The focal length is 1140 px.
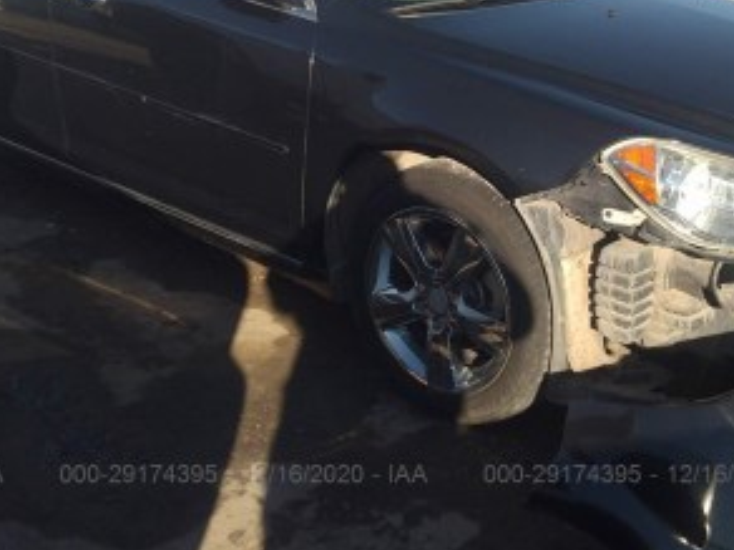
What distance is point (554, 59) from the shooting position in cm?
282

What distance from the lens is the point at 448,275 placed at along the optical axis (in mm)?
2986

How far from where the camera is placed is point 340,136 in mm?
3100

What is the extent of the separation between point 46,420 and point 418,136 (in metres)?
1.29

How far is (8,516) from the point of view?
9.41 feet

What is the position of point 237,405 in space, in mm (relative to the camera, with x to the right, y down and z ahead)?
(-362, 365, 3317)

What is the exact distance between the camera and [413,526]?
279 centimetres

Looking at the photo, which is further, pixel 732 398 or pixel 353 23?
pixel 353 23

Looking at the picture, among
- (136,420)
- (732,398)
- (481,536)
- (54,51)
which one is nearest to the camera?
(732,398)

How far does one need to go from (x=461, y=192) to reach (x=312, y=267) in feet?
2.28

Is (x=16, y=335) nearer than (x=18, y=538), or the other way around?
(x=18, y=538)

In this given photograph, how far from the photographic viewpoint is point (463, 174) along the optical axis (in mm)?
2848

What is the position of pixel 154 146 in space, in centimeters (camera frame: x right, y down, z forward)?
(-67, -41, 365)

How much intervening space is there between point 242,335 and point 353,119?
959 mm

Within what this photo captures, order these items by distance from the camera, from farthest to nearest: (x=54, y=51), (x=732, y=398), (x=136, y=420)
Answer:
1. (x=54, y=51)
2. (x=136, y=420)
3. (x=732, y=398)

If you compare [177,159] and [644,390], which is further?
[177,159]

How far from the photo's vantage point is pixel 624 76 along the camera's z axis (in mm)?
2731

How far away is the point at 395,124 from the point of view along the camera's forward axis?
2.94m

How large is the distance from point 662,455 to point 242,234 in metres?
1.66

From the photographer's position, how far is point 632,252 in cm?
258

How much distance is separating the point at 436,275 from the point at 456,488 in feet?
1.80

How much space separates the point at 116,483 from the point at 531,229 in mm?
1224

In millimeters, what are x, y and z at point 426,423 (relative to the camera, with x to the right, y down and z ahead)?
(167, 407, 3195)
